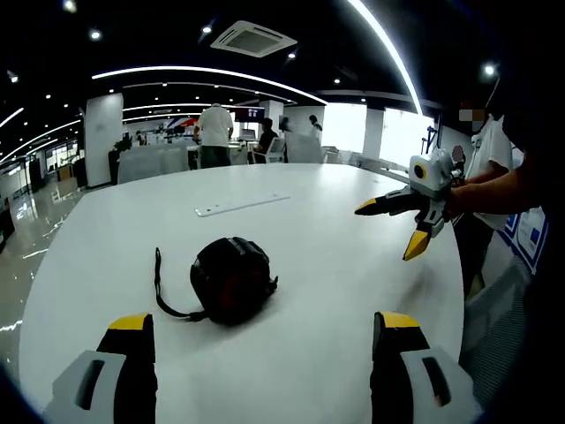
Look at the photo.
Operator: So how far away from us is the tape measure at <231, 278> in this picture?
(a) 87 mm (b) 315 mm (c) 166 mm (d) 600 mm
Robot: (c) 166 mm
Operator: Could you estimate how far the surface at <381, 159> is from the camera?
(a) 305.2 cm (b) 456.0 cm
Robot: (b) 456.0 cm
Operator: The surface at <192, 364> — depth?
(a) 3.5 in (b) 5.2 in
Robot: (b) 5.2 in
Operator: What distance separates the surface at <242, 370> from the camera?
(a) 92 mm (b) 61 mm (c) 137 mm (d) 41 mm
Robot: (c) 137 mm
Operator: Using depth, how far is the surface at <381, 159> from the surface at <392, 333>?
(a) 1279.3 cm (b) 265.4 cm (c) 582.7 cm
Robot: (c) 582.7 cm
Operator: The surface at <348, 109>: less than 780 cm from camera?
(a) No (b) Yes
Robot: (b) Yes
